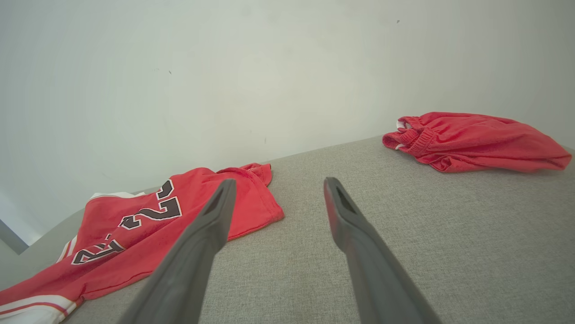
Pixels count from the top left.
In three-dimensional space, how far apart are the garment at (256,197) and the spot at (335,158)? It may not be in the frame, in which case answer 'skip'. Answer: 17.7 cm
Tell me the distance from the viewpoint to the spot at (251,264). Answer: 24.0 cm
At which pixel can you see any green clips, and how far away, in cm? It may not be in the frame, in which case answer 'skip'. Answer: skip
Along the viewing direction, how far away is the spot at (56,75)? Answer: 61.3 cm
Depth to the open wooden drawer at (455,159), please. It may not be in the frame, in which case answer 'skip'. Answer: skip
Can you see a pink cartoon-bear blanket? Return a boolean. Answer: false
